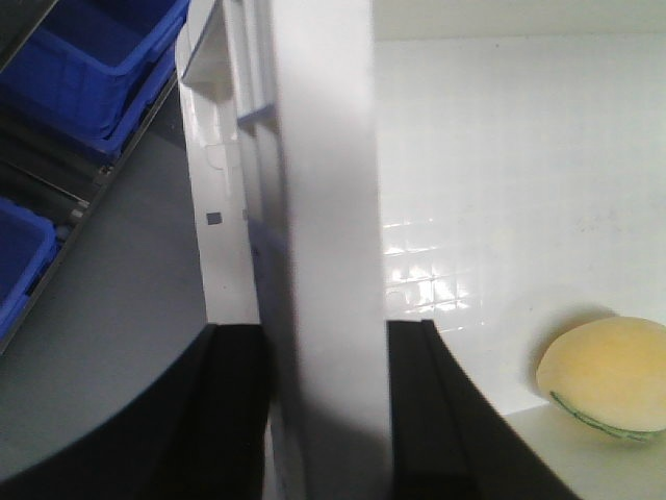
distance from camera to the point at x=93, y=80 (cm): 76
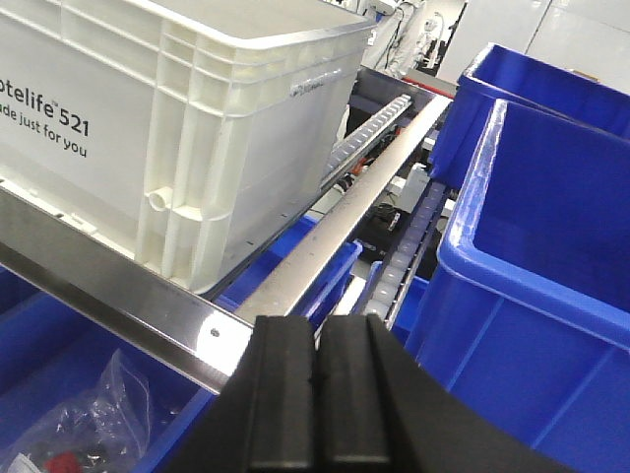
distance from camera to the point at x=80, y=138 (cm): 41
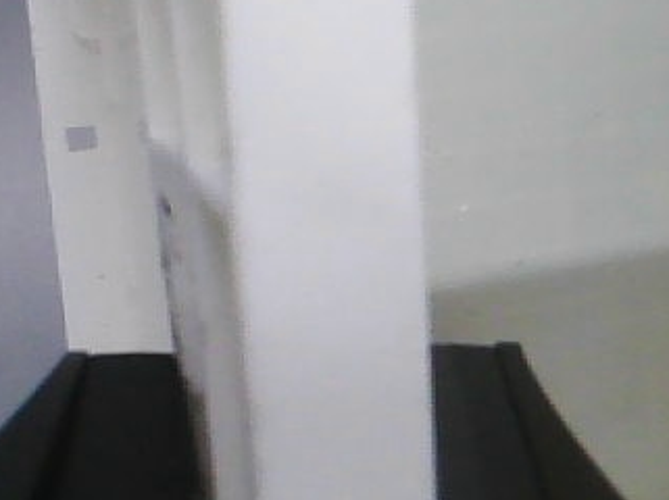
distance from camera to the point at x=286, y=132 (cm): 7
